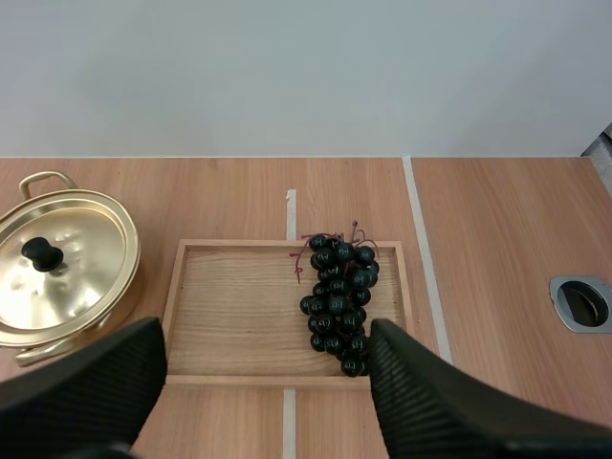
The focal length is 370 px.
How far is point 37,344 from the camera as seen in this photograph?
317 mm

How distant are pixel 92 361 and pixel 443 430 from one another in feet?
0.240

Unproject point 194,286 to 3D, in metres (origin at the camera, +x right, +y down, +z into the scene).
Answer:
(-0.129, 0.060, 0.420)

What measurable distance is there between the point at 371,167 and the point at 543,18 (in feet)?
0.805

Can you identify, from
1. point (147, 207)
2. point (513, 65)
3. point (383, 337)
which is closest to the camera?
point (383, 337)

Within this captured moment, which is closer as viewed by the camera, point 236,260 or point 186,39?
point 186,39

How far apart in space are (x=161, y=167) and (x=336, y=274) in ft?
0.992

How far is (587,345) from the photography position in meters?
0.398

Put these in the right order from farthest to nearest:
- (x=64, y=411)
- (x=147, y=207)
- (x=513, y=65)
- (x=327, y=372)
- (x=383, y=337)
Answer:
(x=147, y=207)
(x=513, y=65)
(x=327, y=372)
(x=383, y=337)
(x=64, y=411)

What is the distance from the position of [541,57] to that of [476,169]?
160 millimetres

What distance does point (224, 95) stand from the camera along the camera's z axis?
43.6cm

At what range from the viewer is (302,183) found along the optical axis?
0.507 m

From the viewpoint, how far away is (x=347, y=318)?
351mm

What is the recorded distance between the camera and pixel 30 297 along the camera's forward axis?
1.124ft

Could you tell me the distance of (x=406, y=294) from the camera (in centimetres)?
40.2

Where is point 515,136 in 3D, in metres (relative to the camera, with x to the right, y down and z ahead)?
(0.281, -0.131, 0.498)

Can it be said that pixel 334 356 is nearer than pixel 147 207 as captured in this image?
Yes

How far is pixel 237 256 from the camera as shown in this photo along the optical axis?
0.439 m

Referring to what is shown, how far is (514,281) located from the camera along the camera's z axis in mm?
435

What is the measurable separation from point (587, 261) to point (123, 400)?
52.8 cm

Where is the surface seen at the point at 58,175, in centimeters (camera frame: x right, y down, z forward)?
(-27.3, -6.3, 40.2)

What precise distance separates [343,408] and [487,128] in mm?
392

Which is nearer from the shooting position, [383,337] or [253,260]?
[383,337]
